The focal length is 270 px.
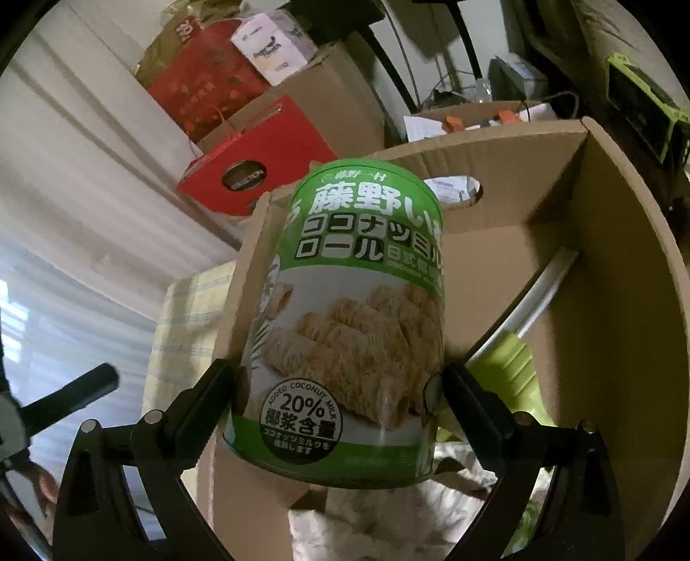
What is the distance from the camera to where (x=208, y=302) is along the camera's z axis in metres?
0.330

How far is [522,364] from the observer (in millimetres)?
114

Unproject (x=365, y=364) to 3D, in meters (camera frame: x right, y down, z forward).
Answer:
(0.009, 0.025, 0.083)

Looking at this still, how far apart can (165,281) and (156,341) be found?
13.3 centimetres

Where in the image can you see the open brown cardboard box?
(625, 268)

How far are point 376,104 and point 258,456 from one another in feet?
2.499

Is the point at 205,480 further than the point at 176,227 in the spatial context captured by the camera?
No

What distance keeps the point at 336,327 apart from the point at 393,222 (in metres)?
0.052

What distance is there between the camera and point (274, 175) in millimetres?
504

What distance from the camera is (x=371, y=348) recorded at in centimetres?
8.5

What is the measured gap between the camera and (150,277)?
16.73 inches

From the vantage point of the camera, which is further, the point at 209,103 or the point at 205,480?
the point at 209,103

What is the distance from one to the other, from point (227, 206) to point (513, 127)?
62.3cm

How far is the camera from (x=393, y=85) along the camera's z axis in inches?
26.51

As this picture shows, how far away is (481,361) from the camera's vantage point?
0.136 metres

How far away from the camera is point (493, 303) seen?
0.157m

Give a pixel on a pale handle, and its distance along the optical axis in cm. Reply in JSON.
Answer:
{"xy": [535, 305], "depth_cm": 13.2}

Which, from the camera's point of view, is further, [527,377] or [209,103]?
[209,103]

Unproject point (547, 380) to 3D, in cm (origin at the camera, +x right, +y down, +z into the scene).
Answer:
(12.9, 5.8, 11.8)
